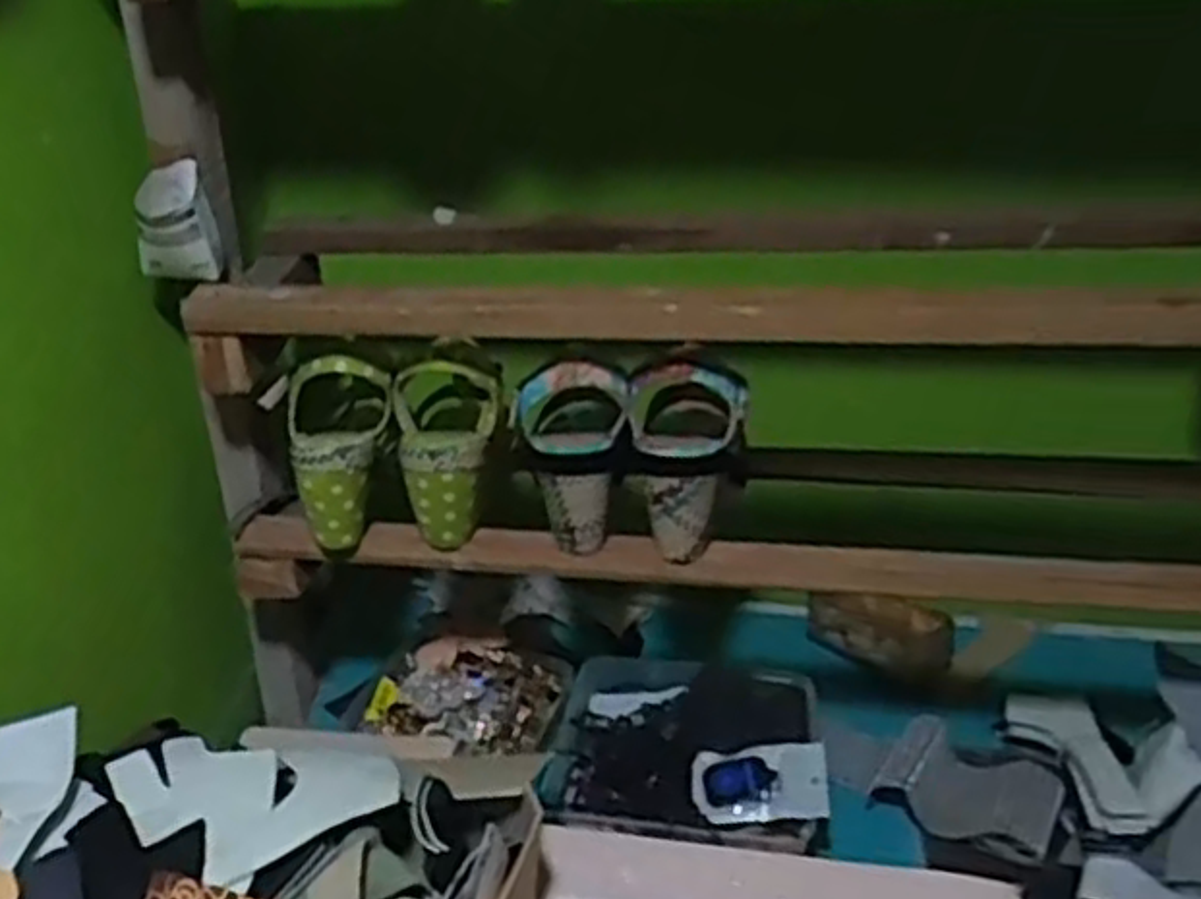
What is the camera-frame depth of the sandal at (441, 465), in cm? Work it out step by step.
Opposite edges: (468, 363), (427, 544)
Physical span across the view ≈ 13.7 cm
Apparent span = √((468 − 427)² + (544 − 363)²) = 186 px
Focal length ≈ 1180 px
Distance from the camera = focal length × physical span ÷ apparent span = 1180 × 13.7 ÷ 186 = 86.9 cm
